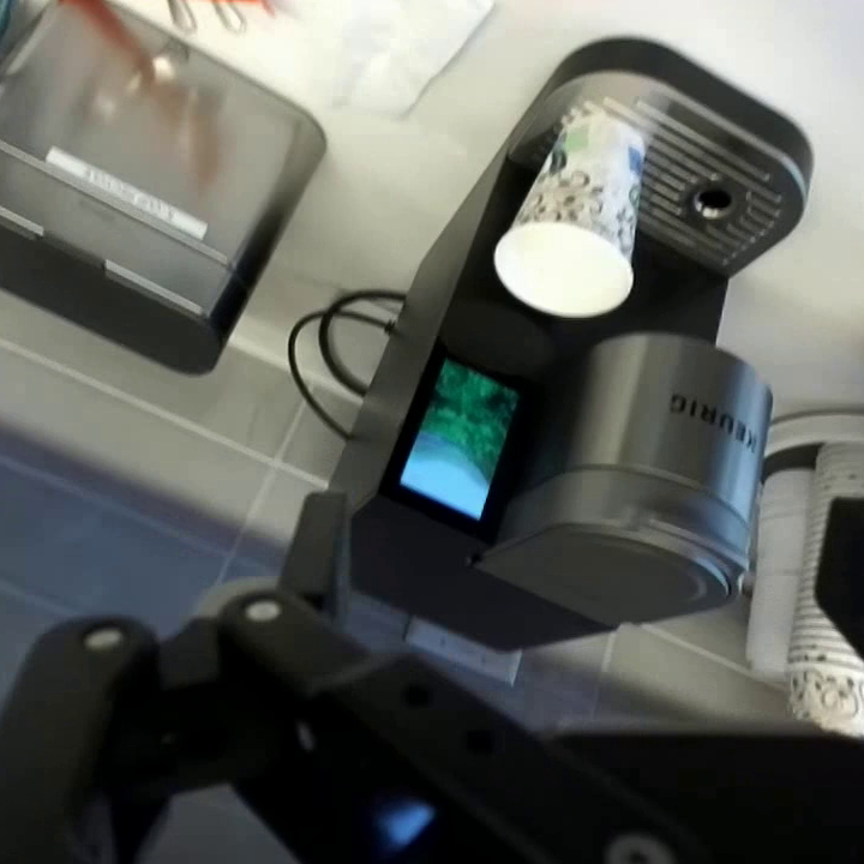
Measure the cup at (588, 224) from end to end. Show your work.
Physical size ≈ 13.4 cm
Endpoints: (540, 310), (640, 133)
Size in pixels = √((640 - 540)² + (310 - 133)²) = 203 px
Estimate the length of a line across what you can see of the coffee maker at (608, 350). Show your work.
Physical size ≈ 44.8 cm
Endpoints: (489, 644), (720, 79)
Size in pixels = √((720 - 489)² + (644 - 79)²) = 610 px
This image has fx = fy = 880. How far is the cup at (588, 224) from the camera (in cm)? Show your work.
Distance = focal length × physical size / size in pixels = 880 × 13.4 / 203 = 58.1 cm
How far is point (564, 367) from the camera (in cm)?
59.4
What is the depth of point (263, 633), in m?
0.11
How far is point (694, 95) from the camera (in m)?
0.56
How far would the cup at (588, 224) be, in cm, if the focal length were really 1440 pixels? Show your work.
Distance = focal length × physical size / size in pixels = 1440 × 13.4 / 203 = 95.1 cm
